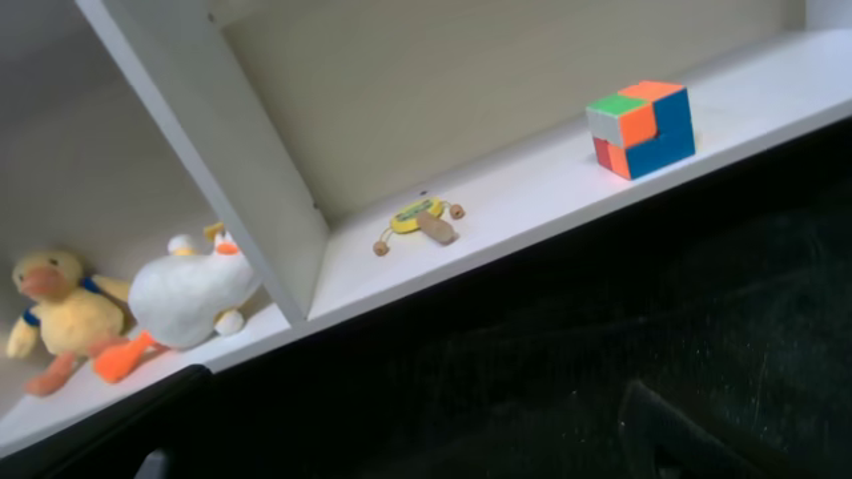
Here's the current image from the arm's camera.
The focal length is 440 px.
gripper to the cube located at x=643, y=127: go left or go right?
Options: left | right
right

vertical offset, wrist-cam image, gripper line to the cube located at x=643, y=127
0.4 centimeters up.

